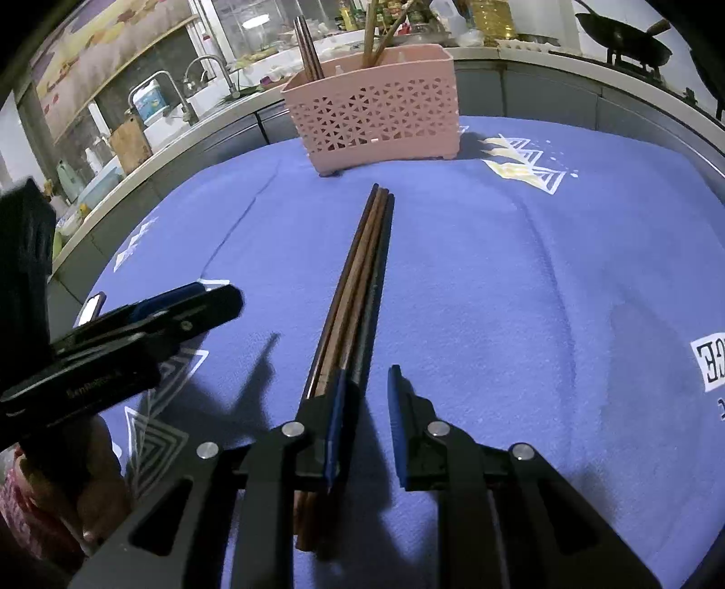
Input: At what distance from the camera does the point at (464, 223) appear (cm)? Use a full sentence.
Output: The point at (464, 223) has a depth from the camera of 17.7 centimetres.
Input: I need to know if the pink perforated utensil basket at (375, 113) is closer than 30 centimetres to the camera. (Y/N)
Output: Y
Input: Please identify which of the point at (136, 312) and the point at (302, 154) is nearest the camera. Use a full sentence.
Output: Comparing how far the point at (136, 312) and the point at (302, 154) are from the camera, the nearer is the point at (136, 312).
Input: In this picture, how far from the camera is the blue printed cloth at (543, 295) (cm)? Use a full sentence.
Output: Relative to the camera, the blue printed cloth at (543, 295) sits at a depth of 13.0 centimetres.
